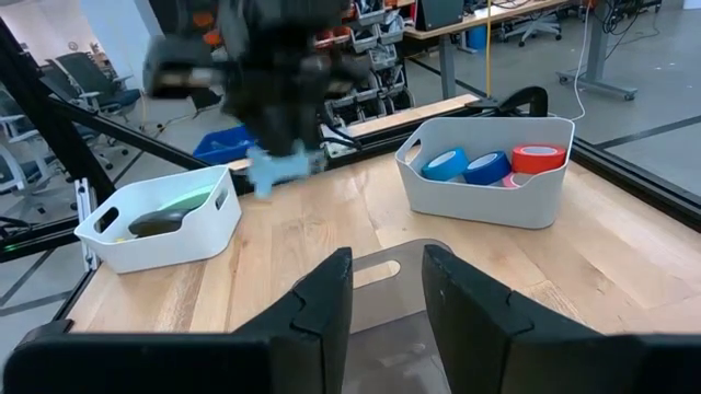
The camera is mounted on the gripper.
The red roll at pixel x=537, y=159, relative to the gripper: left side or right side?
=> right
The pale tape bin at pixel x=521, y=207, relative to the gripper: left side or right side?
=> right
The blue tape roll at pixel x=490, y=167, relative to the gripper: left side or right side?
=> right
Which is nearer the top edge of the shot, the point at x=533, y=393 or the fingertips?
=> the fingertips
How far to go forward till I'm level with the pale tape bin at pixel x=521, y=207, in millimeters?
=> 266
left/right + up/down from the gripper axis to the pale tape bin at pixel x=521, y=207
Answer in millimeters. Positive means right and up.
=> (177, -90)
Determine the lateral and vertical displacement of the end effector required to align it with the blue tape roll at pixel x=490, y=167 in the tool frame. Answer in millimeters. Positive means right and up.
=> (169, -68)
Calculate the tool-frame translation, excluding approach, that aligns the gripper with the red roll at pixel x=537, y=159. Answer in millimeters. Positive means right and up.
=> (214, -50)
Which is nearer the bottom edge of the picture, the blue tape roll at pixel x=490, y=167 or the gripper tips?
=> the gripper tips
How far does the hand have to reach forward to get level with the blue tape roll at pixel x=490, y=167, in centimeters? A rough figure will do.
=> 35
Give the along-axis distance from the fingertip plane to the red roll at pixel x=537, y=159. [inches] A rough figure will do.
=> 13
